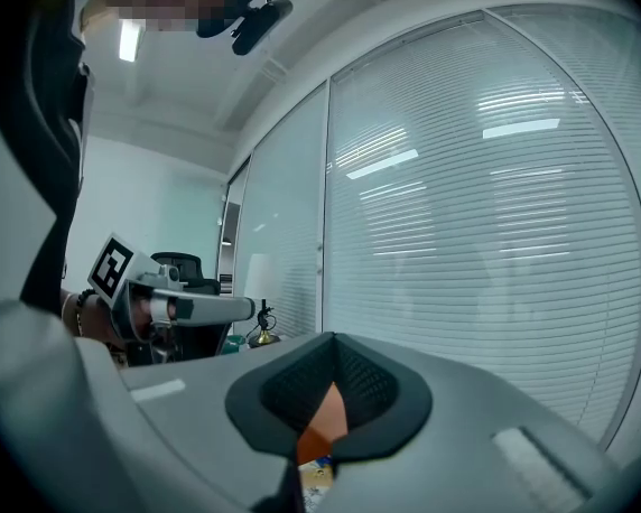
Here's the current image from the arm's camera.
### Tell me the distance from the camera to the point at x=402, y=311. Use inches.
17.6

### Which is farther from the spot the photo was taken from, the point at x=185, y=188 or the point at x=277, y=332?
point at x=185, y=188

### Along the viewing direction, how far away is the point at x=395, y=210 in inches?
19.5

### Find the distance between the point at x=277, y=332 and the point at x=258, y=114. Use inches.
103.8

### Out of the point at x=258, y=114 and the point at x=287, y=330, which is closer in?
point at x=287, y=330

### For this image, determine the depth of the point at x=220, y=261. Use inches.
83.3

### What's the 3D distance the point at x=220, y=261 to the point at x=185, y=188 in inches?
44.4

